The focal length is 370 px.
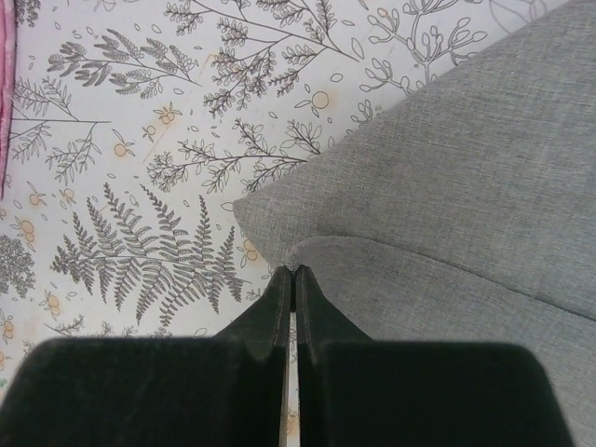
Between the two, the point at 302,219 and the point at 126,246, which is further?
the point at 126,246

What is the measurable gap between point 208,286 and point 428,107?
0.550 ft

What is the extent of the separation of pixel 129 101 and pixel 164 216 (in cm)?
7.4

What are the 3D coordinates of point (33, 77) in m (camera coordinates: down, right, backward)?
(-0.100, -0.178, -0.242)

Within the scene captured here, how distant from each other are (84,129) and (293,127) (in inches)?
5.69

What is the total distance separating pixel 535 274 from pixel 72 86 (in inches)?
11.61

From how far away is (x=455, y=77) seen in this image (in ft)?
0.523

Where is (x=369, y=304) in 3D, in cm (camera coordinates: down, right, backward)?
(4.2, 3.8, -19.7)

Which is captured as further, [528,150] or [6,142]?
[6,142]

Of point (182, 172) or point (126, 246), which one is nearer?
point (182, 172)

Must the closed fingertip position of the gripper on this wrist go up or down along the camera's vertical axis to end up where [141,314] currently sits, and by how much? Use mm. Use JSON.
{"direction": "down", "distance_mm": 43}

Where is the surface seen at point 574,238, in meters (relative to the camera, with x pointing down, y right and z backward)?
(0.005, 0.133, -0.174)

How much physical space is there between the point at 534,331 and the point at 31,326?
358 mm

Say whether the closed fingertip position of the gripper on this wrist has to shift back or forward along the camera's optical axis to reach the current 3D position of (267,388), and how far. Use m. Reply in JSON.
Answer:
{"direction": "back", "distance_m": 0.097}

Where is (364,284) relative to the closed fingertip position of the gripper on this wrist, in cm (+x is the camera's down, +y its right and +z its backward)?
(1.1, 3.7, -4.5)

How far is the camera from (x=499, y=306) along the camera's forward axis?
0.188 metres

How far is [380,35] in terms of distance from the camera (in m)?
0.179

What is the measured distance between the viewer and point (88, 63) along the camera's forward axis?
228mm

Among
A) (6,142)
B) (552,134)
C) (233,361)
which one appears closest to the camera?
(233,361)

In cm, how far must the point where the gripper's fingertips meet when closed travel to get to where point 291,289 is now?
2.9

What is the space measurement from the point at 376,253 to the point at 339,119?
73 mm

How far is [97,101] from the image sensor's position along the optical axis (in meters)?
0.232

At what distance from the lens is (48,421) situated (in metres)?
0.030

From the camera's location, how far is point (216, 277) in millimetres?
236

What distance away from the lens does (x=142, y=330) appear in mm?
263

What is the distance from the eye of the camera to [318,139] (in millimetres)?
199

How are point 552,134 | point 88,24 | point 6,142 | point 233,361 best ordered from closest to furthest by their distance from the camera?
point 233,361 → point 552,134 → point 88,24 → point 6,142
